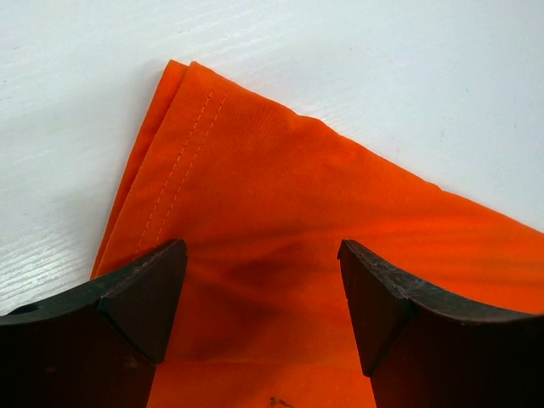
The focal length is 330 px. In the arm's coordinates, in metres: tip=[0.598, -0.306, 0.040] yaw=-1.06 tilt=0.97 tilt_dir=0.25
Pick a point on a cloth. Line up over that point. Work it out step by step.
Cloth: pixel (239, 176)
Spot straight below the gripper: (252, 243)
Gap right in the picture: about -0.007 m
Gap up in the picture: about 0.032 m
Picture right, in the arm's axes = (cos(yaw), sin(yaw)) = (cos(-1.06), sin(-1.06)) = (0.489, -0.872)
Picture up, in the arm's axes = (-sin(yaw), cos(yaw)) = (0.872, 0.489)
Move = gap right * picture right + gap up * picture up = -0.007 * (0.489, -0.872) + 0.032 * (0.872, 0.489) = (0.024, 0.022) m
Target = tip + move = (0.598, -0.306) + (0.024, 0.022) = (0.622, -0.284) m
Length of the move = sqrt(0.024^2 + 0.022^2) = 0.033 m
Already lined up (within 0.02 m)? 0.033 >= 0.02, so no
